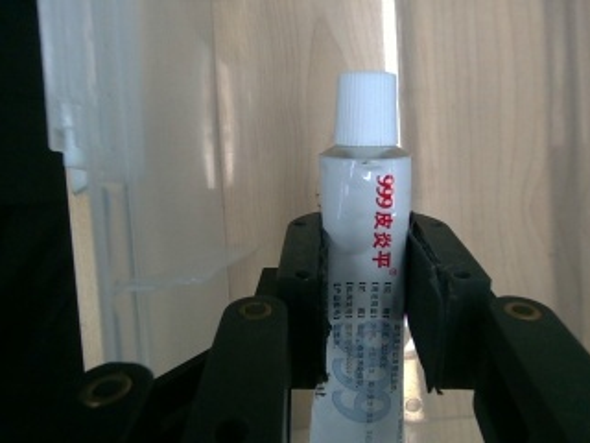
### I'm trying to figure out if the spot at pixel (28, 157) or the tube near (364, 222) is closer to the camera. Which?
The tube near (364, 222).

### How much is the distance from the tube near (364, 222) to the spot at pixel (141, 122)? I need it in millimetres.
146 mm.

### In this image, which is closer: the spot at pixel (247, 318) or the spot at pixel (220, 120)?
The spot at pixel (247, 318).

